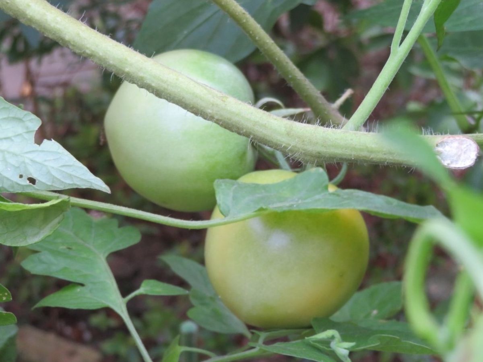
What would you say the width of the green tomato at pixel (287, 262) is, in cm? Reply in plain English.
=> The green tomato at pixel (287, 262) is roughly 6.6 centimeters across.
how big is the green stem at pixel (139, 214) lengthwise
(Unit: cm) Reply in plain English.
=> Measured along its longest side, the green stem at pixel (139, 214) is about 9.3 centimeters.
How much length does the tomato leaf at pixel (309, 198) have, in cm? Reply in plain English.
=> Judging from the image, the tomato leaf at pixel (309, 198) is about 8.5 centimeters long.
